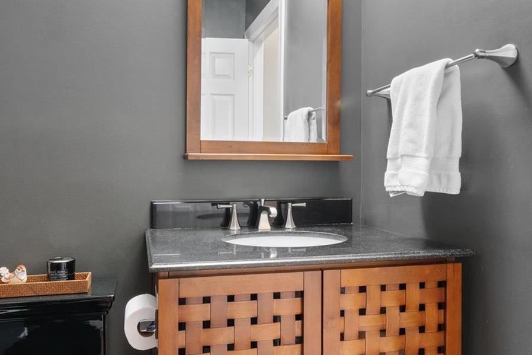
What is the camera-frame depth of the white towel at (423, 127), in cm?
108.3
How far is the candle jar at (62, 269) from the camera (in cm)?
120.4
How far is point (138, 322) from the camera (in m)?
0.927
